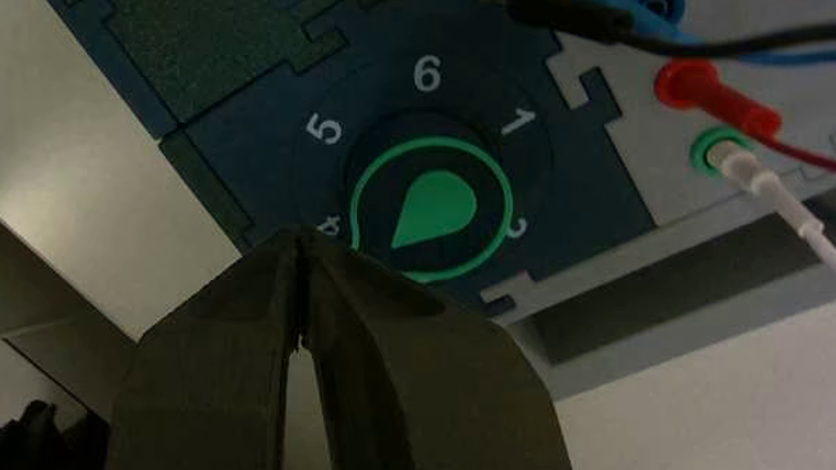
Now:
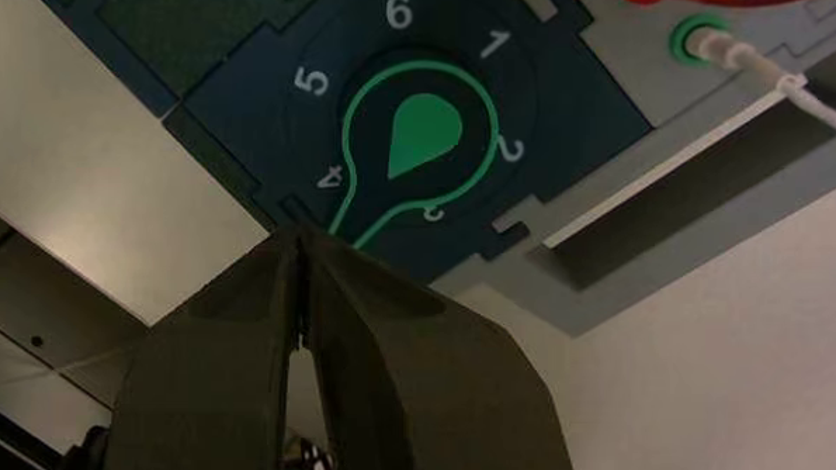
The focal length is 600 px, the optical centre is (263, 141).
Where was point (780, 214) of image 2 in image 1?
[758, 323]
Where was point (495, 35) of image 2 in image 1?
[520, 114]
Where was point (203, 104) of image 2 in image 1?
[205, 134]
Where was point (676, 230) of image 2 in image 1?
[657, 323]
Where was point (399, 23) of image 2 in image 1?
[426, 85]
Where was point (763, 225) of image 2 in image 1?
[740, 331]
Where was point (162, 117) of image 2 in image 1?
[159, 140]
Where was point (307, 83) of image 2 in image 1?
[318, 131]
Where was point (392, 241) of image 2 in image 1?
hidden
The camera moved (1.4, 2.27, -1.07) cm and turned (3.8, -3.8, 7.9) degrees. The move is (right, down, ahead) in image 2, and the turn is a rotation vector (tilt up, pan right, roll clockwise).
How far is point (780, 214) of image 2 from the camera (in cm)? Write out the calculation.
Match in image 1: (758, 323)
Lens distortion: small
Corrected for the turn = (758, 323) rotated by (-3.8, 3.8, -7.9) degrees = (865, 301)
Parallax in y = 301 - 214 = 87 px
Pixels from centre = 301 - 141 = 160 px
Depth = (focal length * move down - pixels from centre * move ahead) / parallax = (600 * 2.27 - 160 * (-1.07)) / 87 = (1362 - (-171.2)) / 87 = 1533.2 / 87 = 17.6 cm
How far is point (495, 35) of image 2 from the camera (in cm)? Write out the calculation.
Match in image 1: (520, 114)
Lens distortion: small
Corrected for the turn = (520, 114) rotated by (-3.8, 3.8, -7.9) degrees = (564, 115)
Parallax in y = 115 - 35 = 80 px
Pixels from centre = 115 - 141 = -26 px
Depth = (focal length * move down - pixels from centre * move ahead) / parallax = (600 * 2.27 - (-26) * (-1.07)) / 80 = (1362 - 27.82) / 80 = 1334.18 / 80 = 16.7 cm
